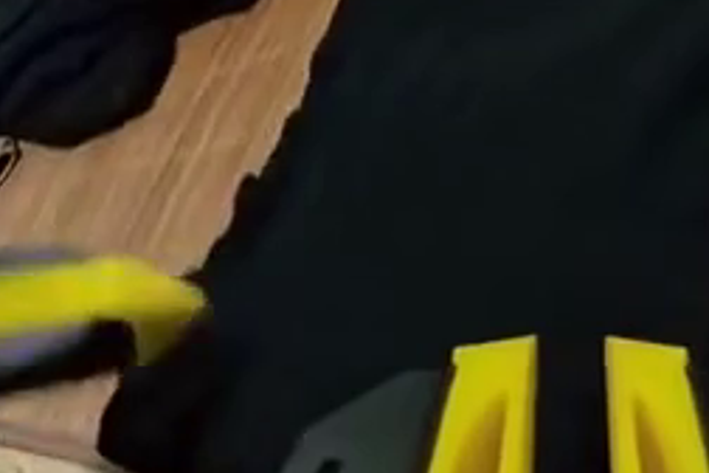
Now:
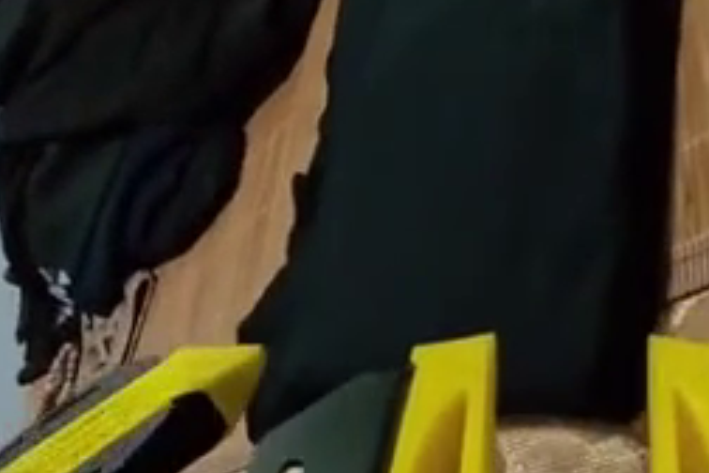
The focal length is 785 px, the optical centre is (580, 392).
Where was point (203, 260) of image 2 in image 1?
[91, 165]
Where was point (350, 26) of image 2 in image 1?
[361, 6]
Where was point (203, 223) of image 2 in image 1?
[102, 126]
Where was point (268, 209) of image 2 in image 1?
[195, 149]
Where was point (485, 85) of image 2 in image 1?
[534, 219]
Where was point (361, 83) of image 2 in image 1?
[362, 105]
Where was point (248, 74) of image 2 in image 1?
out of view
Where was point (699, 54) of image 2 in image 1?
out of view
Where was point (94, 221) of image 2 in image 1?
out of view
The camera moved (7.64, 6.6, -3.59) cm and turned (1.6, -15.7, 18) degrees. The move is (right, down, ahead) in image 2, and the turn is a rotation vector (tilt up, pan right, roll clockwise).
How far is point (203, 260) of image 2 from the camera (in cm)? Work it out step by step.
Same point in image 1: (91, 165)
Lens distortion: too large to triangulate
Depth by eye ≈ 63.7 cm
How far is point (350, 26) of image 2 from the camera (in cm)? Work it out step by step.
Same point in image 1: (361, 6)
Lens distortion: too large to triangulate
Depth by eye ≈ 40.7 cm
